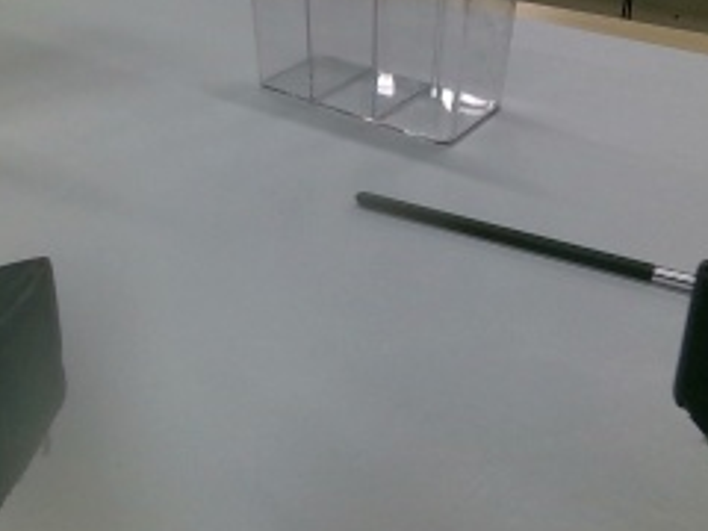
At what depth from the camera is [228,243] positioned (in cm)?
24.9

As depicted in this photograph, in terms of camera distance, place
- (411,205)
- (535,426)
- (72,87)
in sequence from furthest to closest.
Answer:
(72,87), (411,205), (535,426)

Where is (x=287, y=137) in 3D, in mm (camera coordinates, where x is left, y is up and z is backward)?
(33, 64, -316)

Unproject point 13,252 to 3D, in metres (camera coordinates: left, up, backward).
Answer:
(0.135, 0.005, -0.245)

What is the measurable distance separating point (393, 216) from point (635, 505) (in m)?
0.14

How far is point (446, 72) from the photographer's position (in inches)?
11.17

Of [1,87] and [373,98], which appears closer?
[373,98]

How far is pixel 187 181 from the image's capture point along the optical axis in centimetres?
28.4

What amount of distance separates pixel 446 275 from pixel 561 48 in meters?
0.24

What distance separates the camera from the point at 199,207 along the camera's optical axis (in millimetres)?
268

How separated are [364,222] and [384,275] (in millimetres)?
34

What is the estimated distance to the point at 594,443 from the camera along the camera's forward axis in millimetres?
179

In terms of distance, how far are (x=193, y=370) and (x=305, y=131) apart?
6.27 inches

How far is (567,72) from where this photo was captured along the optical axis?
371 mm

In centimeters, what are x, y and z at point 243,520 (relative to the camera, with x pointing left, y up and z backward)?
(2.8, -6.3, -16.0)

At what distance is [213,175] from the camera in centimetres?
28.9

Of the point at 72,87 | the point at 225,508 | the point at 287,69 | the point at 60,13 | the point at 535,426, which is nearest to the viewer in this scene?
the point at 225,508

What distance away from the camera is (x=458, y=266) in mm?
237

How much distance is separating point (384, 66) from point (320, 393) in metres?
0.17

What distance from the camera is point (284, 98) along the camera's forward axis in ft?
1.15

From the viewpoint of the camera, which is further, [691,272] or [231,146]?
[231,146]

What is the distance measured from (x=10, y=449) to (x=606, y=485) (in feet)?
0.48

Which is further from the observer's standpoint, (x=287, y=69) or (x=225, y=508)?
(x=287, y=69)
